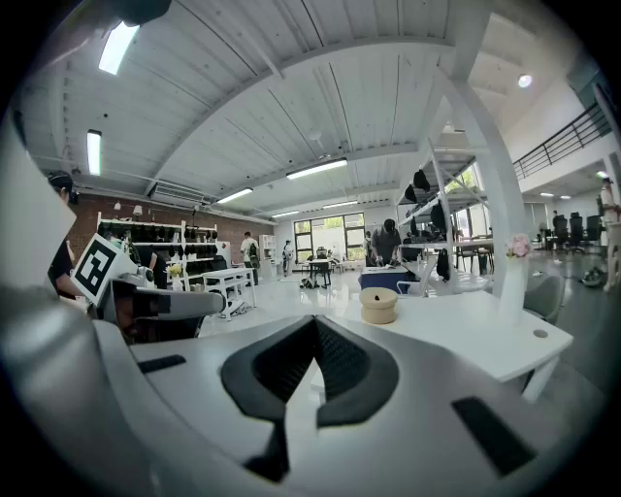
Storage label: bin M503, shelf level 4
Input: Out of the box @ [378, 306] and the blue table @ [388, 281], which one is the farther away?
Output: the blue table
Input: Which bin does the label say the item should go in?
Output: The label says it should go in bin M503.
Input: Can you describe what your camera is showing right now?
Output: My gripper faces a white table with a round tan container and a vase of pink flowers, in a large bright room where several people are standing among tables and shelves.
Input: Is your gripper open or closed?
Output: It looks partly open
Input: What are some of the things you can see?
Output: Tables, a round tan container, pink flowers, shelves, people, chairs, ceiling lights
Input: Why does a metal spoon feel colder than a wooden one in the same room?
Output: Metal conducts heat away from your hand faster than wood does.
